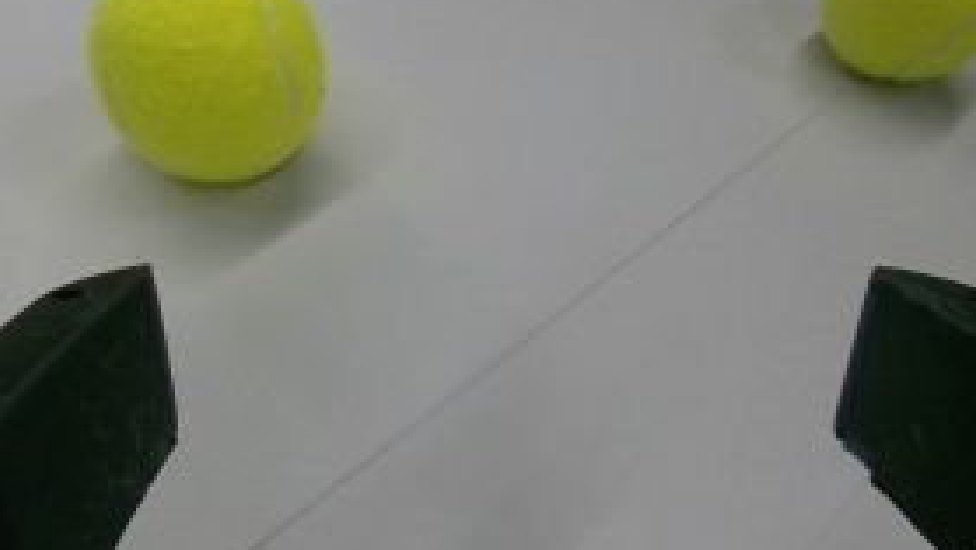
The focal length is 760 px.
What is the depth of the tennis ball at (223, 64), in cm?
20.1
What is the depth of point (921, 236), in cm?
25.9
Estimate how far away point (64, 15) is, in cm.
28.3
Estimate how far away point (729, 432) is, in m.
0.207
